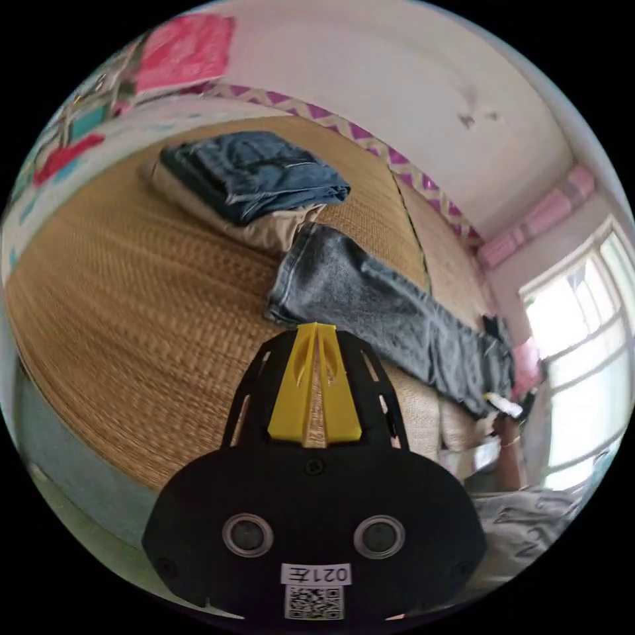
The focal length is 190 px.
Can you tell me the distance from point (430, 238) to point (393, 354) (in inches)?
47.37

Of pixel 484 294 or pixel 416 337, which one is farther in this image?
pixel 484 294

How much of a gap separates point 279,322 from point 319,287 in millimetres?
126

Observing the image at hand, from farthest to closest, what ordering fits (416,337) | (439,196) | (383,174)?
(439,196) > (383,174) > (416,337)

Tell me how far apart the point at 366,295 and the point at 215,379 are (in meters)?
0.391

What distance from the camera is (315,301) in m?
0.395

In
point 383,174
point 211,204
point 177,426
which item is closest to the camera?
point 177,426

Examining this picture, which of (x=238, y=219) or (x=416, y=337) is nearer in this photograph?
(x=238, y=219)

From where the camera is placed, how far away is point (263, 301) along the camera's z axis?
35.3cm

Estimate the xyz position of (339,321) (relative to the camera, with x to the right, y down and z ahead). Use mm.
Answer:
(44, -3, 399)

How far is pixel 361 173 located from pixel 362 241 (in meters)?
0.849

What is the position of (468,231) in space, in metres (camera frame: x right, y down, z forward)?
(2.475, -1.512, 2.262)

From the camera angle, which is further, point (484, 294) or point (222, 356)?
point (484, 294)

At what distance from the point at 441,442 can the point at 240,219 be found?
82.4 cm

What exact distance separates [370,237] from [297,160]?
37.2cm

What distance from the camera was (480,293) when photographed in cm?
151.6

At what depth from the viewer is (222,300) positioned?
12.42 inches

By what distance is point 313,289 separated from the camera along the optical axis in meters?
0.404

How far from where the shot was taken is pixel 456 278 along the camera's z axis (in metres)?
1.118

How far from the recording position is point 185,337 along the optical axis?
263mm

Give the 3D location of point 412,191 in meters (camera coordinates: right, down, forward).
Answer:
(1.117, -1.572, 1.739)

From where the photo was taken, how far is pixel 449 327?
70.6cm

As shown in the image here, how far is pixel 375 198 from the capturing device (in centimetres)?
88.3
